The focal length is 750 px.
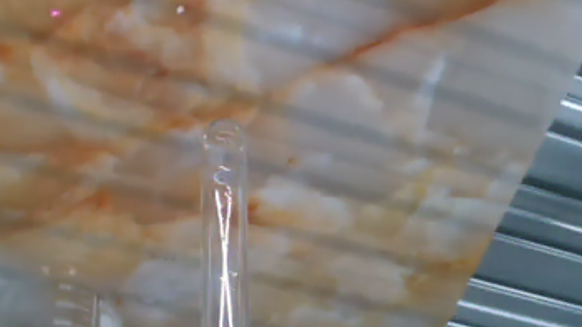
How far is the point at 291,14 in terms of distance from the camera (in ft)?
1.41

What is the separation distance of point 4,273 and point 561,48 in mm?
376

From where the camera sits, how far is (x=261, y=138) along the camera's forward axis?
46.2cm

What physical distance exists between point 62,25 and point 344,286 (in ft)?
0.85

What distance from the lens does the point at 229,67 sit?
438 millimetres

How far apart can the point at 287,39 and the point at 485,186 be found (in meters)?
0.17

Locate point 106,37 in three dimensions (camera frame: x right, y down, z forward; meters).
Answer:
(-0.104, -0.071, 0.417)

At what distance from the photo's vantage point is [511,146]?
49.8 centimetres

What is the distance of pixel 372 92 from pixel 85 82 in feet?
0.56

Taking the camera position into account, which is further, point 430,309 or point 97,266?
point 430,309

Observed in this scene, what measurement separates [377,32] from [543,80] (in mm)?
114

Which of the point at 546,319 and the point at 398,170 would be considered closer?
the point at 398,170

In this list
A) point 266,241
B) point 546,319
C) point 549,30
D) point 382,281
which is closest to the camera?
point 549,30

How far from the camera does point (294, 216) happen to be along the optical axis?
0.49 m

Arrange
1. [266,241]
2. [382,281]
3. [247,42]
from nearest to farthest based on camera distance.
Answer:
[247,42], [266,241], [382,281]

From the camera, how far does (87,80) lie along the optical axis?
1.396ft

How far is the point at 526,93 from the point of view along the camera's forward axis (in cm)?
48.2

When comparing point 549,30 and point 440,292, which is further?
point 440,292

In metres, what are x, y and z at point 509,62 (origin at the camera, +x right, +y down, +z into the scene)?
(0.133, -0.062, 0.470)

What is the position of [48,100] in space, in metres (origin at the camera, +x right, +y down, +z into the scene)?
(-0.140, -0.037, 0.427)

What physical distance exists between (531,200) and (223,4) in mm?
251

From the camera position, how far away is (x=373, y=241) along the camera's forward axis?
513 millimetres

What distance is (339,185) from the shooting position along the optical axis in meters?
0.49
